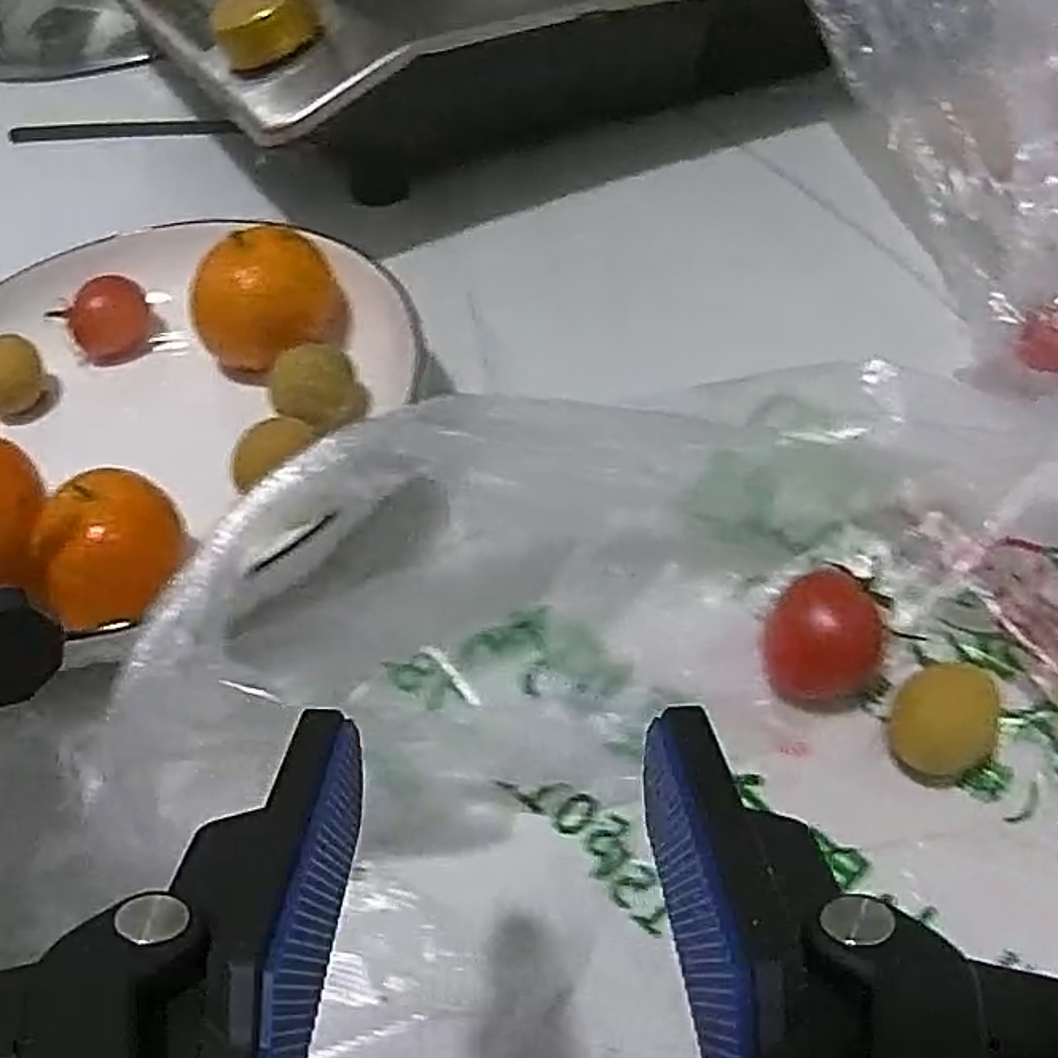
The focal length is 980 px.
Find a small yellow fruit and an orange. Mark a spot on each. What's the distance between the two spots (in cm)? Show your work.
Small yellow fruit: pixel (944, 717), depth ≈ 18.7 cm
Orange: pixel (262, 293), depth ≈ 27.3 cm
Gap across the image ≈ 19.1 cm
Depth gap = 27.3 - 18.7 = 8.6 cm
Straight-line distance = √(gap across the image² + depth gap²) = √(19.1² + 8.6²) = 20.9 cm
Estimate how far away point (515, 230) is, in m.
0.36
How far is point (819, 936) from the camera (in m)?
0.07
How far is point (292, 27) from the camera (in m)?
0.32
